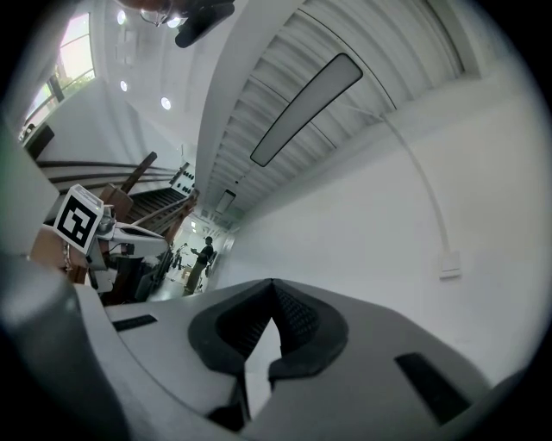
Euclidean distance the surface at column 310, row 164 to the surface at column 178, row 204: 7.1 feet
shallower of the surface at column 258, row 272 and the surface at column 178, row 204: the surface at column 258, row 272
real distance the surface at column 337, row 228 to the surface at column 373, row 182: 1.3 feet
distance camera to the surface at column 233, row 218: 11.4 feet
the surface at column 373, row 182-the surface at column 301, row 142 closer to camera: the surface at column 373, row 182
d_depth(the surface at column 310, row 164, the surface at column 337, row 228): 2.6 feet
